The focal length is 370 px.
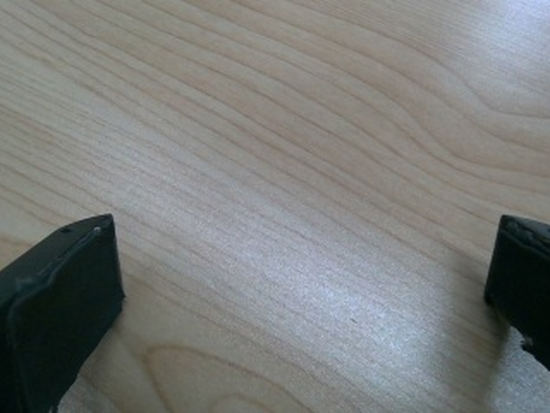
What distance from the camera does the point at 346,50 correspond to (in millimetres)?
136

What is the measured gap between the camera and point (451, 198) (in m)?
0.110

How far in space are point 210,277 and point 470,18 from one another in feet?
0.453

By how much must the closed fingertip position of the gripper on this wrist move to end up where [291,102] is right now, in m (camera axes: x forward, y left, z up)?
(0.013, 0.002, 0.041)

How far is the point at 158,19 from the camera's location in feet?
0.471

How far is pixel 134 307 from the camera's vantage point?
96 millimetres

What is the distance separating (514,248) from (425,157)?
0.155ft

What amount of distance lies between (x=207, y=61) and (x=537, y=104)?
0.114m

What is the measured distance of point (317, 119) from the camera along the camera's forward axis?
4.82 inches

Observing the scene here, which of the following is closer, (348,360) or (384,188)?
(348,360)

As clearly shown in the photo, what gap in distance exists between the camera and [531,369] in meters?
0.090

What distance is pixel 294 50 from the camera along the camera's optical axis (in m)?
0.136

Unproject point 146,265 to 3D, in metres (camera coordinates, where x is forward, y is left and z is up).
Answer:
(0.101, 0.035, -0.016)

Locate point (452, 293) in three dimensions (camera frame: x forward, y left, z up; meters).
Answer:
(0.098, -0.046, -0.023)

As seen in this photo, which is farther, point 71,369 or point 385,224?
point 385,224

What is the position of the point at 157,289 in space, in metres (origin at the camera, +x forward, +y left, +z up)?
(0.098, 0.031, -0.022)

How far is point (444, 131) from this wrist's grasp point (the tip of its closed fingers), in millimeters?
57

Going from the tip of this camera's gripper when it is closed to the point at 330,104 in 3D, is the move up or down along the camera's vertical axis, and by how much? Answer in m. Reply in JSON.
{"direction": "up", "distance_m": 0.041}

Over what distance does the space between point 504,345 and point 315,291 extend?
0.157 ft

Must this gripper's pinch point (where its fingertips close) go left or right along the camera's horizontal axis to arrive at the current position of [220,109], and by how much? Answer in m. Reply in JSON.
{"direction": "left", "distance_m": 0.025}

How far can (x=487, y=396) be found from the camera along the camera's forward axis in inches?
3.45

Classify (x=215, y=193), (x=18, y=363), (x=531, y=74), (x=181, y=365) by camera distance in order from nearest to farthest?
(x=18, y=363), (x=181, y=365), (x=215, y=193), (x=531, y=74)

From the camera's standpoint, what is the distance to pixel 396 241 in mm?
104

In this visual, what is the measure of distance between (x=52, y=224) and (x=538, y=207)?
0.141m

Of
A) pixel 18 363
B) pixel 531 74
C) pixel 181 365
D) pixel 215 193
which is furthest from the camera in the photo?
pixel 531 74
